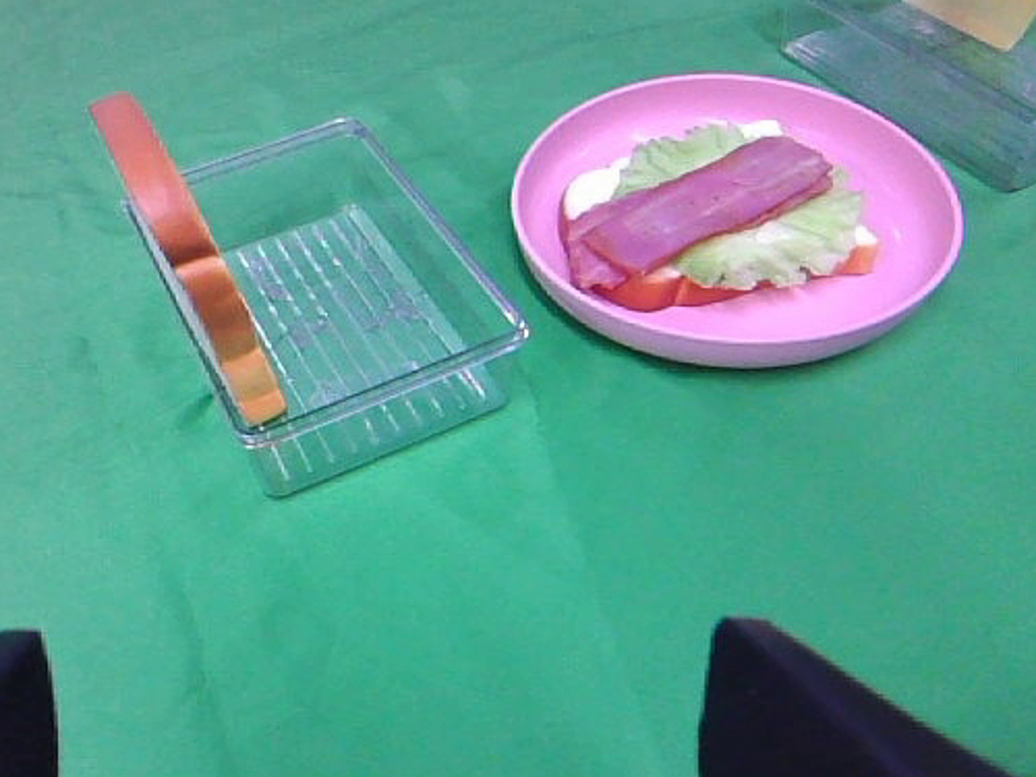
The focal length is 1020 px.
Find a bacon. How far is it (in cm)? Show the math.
Location: (635, 233)
Edges: (569, 261), (822, 155)
Span in pixels = sqrt((822 - 569)^2 + (261 - 155)^2) = 274 px
Real span: about 13.1 cm
Distance from the camera = focal length * real span / span in pixels = 1020 * 13.1 / 274 = 48.8 cm
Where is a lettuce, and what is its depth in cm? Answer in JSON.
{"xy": [800, 245], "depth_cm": 48.7}
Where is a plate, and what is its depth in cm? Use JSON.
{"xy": [823, 318], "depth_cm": 48.5}
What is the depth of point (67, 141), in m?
0.641
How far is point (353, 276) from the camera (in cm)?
53.7
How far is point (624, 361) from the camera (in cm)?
48.2
